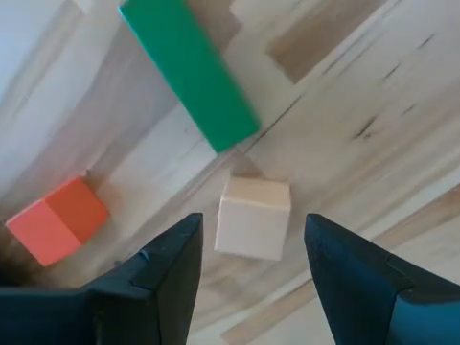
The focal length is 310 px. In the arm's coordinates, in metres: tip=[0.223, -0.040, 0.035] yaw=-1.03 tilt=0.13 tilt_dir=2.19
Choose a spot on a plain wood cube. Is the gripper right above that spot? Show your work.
Plain wood cube: pixel (255, 199)
Going straight down, the gripper lands at: (262, 191)
Offset right in the image ≈ -0.003 m
Offset up in the image ≈ -0.003 m
Image right, in the arm's axes = (cos(yaw), sin(yaw)) = (cos(-1.03), sin(-1.03)) = (0.515, -0.857)
Image up, in the arm's axes = (-sin(yaw), cos(yaw)) = (0.857, 0.515)
Move = offset right · image right + offset up · image up = -0.003 · (0.515, -0.857) + (-0.003) · (0.857, 0.515) = (-0.004, 0.001) m
New position = tip + move = (0.223, -0.040) + (-0.004, 0.001) = (0.219, -0.039) m
Length of the move = √((-0.004)² + 0.001²) = 0.004 m
Lined up (within 0.02 m)? 0.004 < 0.02, so yes
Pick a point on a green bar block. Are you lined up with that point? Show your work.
Green bar block: pixel (162, 20)
Going straight down, the gripper lands at: (262, 191)
Offset right in the image ≈ -0.043 m
Offset up in the image ≈ 0.071 m
Image right, in the arm's axes = (cos(yaw), sin(yaw)) = (cos(-1.03), sin(-1.03)) = (0.515, -0.857)
Image up, in the arm's axes = (-sin(yaw), cos(yaw)) = (0.857, 0.515)
Move = offset right · image right + offset up · image up = -0.043 · (0.515, -0.857) + 0.071 · (0.857, 0.515) = (0.039, 0.073) m
New position = tip + move = (0.223, -0.040) + (0.039, 0.073) = (0.262, 0.033) m
Length of the move = √(0.039² + 0.073²) = 0.083 m
Lined up (within 0.02 m)? 0.083 ≥ 0.02, so no
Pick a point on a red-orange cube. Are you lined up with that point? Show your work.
Red-orange cube: pixel (55, 225)
Going straight down, the gripper lands at: (262, 191)
Offset right in the image ≈ -0.098 m
Offset up in the image ≈ -0.018 m
Image right, in the arm's axes = (cos(yaw), sin(yaw)) = (cos(-1.03), sin(-1.03)) = (0.515, -0.857)
Image up, in the arm's axes = (-sin(yaw), cos(yaw)) = (0.857, 0.515)
Move = offset right · image right + offset up · image up = -0.098 · (0.515, -0.857) + (-0.018) · (0.857, 0.515) = (-0.066, 0.075) m
New position = tip + move = (0.223, -0.040) + (-0.066, 0.075) = (0.157, 0.035) m
Length of the move = √((-0.066)² + 0.075²) = 0.100 m
Lined up (within 0.02 m)? 0.100 ≥ 0.02, so no
